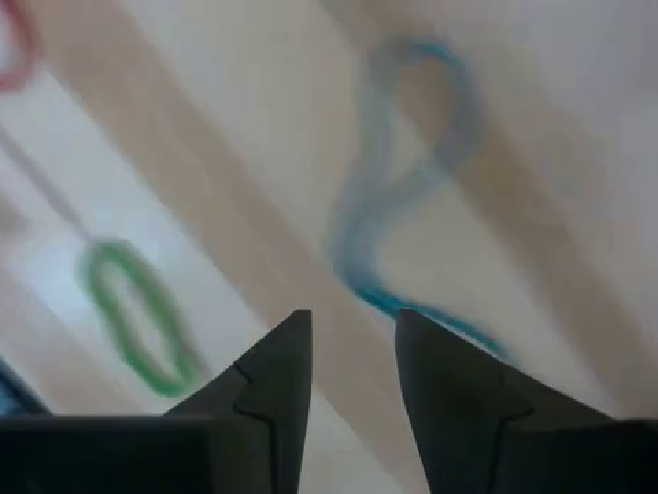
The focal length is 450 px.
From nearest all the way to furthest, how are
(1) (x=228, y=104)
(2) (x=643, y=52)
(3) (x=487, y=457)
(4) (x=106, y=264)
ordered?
(3) (x=487, y=457)
(2) (x=643, y=52)
(1) (x=228, y=104)
(4) (x=106, y=264)

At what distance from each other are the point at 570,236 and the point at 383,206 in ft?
0.196

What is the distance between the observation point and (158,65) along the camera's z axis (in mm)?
150

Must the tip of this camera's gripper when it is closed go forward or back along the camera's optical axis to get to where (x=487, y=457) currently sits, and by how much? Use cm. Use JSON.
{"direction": "back", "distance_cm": 4.6}

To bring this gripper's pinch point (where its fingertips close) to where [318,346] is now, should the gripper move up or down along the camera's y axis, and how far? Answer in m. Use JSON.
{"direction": "down", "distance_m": 0.021}

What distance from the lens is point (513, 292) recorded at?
15.4 centimetres

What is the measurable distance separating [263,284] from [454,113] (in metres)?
0.092

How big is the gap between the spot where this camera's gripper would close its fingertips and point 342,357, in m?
0.074

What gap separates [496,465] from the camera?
61 mm

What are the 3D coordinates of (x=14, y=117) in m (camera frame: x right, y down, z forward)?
(-0.123, -0.051, 0.169)

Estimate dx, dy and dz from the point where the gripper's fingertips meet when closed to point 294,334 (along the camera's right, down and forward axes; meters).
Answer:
(-0.014, -0.002, -0.020)

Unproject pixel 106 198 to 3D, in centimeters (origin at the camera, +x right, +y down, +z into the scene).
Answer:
(-8.9, -1.9, 17.4)

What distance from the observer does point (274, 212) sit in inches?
6.33

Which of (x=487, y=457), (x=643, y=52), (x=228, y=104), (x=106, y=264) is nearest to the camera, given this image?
(x=487, y=457)

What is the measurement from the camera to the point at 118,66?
15.3 cm

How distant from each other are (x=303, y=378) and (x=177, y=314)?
0.399ft

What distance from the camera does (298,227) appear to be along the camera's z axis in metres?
0.161

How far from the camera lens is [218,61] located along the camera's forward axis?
0.476 ft

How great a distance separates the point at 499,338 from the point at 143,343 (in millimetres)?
151

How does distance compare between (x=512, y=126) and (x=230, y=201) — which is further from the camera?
(x=230, y=201)

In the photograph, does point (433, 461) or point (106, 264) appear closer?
point (433, 461)

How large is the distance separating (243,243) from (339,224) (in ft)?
0.126

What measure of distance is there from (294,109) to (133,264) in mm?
95

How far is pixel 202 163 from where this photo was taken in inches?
6.29

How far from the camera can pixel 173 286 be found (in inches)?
7.20

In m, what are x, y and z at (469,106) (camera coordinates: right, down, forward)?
(0.042, -0.042, 0.135)

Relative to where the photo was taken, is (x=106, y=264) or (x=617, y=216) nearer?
(x=617, y=216)
